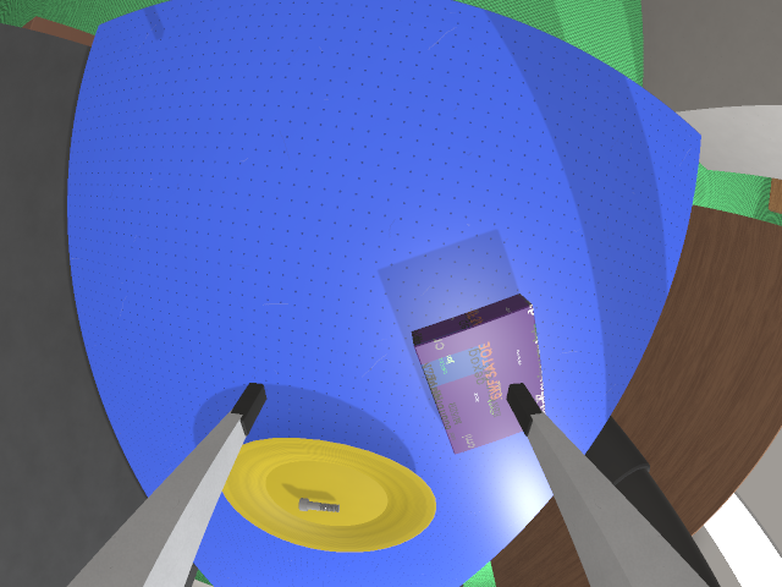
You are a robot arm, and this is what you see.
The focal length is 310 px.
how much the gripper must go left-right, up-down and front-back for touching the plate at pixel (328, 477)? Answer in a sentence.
In gripper coordinates, the offset from the fingertips to the plate is 61 millimetres to the left, 187 millimetres down and 104 millimetres forward.
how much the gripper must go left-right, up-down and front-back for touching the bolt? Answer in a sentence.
In gripper coordinates, the offset from the fingertips to the bolt is 78 millimetres to the left, 232 millimetres down and 96 millimetres forward.
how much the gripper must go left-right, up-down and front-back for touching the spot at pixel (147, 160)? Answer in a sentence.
In gripper coordinates, the offset from the fingertips to the spot at pixel (147, 160) is 186 millimetres to the left, 119 millimetres up and 99 millimetres forward.
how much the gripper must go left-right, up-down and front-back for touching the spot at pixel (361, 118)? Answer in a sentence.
In gripper coordinates, the offset from the fingertips to the spot at pixel (361, 118) is 16 millimetres to the left, 126 millimetres up and 100 millimetres forward.
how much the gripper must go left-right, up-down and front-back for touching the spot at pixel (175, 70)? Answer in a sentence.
In gripper coordinates, the offset from the fingertips to the spot at pixel (175, 70) is 159 millimetres to the left, 188 millimetres up and 98 millimetres forward.
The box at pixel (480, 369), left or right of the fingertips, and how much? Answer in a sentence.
For the fingers to line up with the box, the hand should shift 66 millimetres to the right.
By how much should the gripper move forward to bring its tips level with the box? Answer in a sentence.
To be level with the box, the gripper must still advance 81 millimetres.
